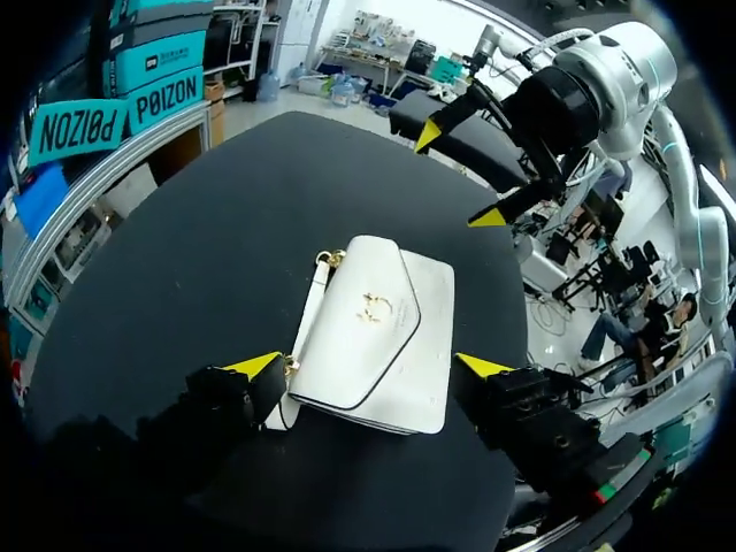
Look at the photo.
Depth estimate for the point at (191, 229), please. The point at (191, 229) sits about 28.5cm away.
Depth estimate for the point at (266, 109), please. The point at (266, 109) sits about 241.8cm away.
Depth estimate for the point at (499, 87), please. The point at (499, 87) sits about 258.0cm away.
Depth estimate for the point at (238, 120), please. The point at (238, 120) sits about 212.0cm away.
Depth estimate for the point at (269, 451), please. The point at (269, 451) sits about 17.3cm away.
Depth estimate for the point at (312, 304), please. The point at (312, 304) sits about 27.7cm away.
